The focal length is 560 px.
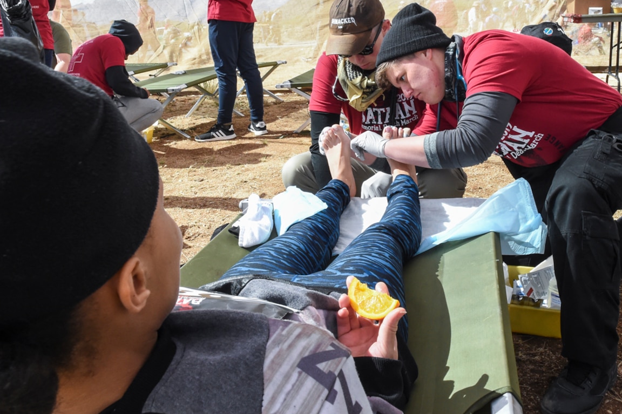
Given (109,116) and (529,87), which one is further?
(529,87)

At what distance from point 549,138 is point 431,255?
628 mm

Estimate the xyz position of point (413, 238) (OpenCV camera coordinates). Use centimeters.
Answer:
(40, 12, 216)

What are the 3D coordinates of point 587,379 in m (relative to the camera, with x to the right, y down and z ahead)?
(0.91, 0.57, 1.81)

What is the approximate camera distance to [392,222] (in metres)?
2.14

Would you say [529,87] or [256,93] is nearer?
[529,87]

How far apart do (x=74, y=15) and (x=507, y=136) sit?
30.7 ft

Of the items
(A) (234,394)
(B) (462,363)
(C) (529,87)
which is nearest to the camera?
(A) (234,394)

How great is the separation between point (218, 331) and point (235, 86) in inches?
197

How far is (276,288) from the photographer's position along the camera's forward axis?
143 cm

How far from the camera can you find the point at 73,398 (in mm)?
764

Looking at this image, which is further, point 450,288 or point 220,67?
point 220,67

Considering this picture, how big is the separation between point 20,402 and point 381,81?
1.76 metres

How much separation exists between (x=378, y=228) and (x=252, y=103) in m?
4.03

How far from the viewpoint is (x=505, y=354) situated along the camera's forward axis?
59.3 inches

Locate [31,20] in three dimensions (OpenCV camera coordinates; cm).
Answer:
(-158, -106, 325)

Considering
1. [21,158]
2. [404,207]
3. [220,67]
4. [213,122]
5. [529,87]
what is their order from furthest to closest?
[213,122] → [220,67] → [404,207] → [529,87] → [21,158]

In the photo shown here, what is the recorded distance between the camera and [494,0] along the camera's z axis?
8.90m

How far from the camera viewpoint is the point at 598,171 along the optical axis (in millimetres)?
1731

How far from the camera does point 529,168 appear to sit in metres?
2.17

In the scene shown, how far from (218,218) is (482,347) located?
100 inches

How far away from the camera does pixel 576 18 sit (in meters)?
6.17

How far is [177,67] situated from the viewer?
953cm
